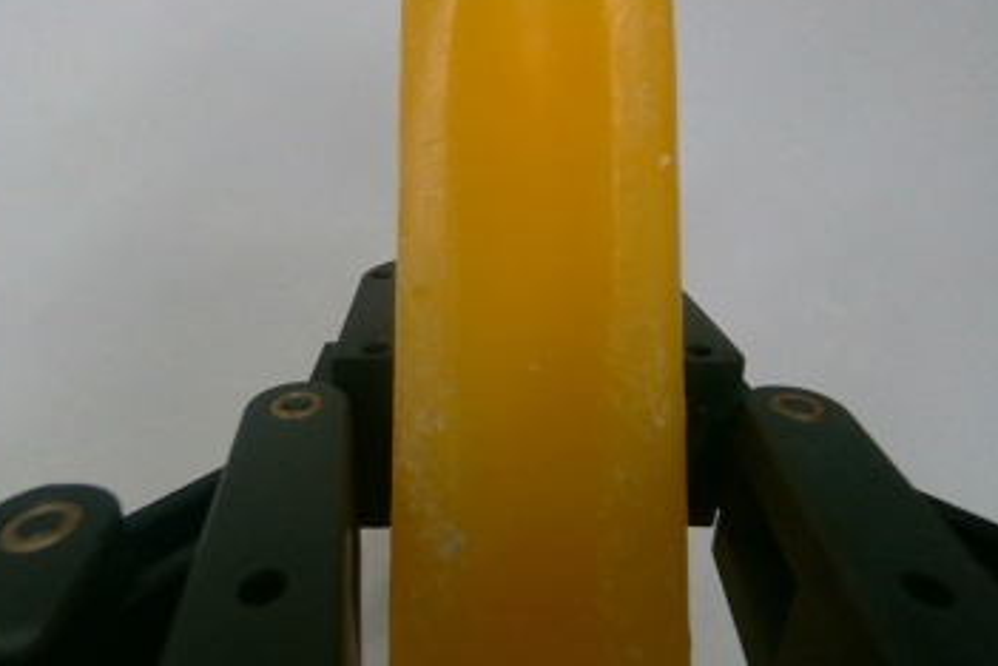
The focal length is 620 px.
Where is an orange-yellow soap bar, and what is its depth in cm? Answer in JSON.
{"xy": [541, 439], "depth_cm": 7.0}
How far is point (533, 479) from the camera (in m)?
0.070
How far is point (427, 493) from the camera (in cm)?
7.1
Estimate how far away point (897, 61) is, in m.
0.221
